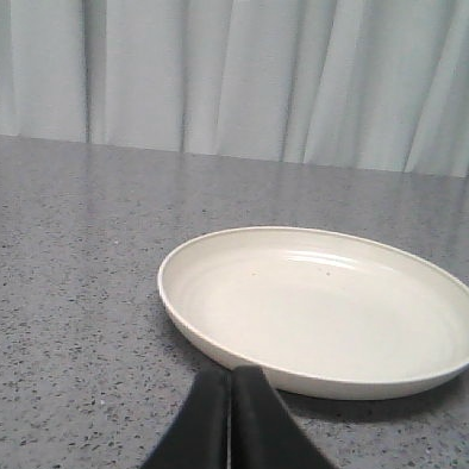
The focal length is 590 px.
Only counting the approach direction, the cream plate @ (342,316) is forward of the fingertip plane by 23.4 cm.
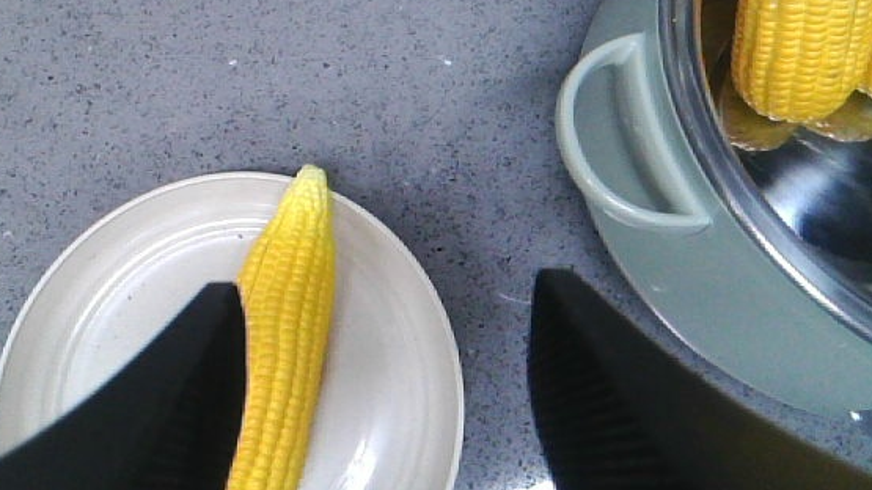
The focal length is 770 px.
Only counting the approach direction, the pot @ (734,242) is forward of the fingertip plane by 12.0 cm.
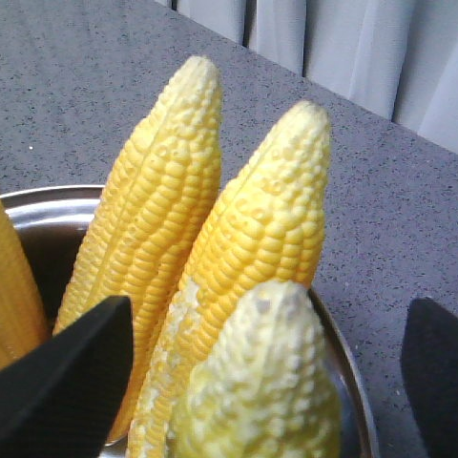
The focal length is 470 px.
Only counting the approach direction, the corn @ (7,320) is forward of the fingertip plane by 6.6 cm.
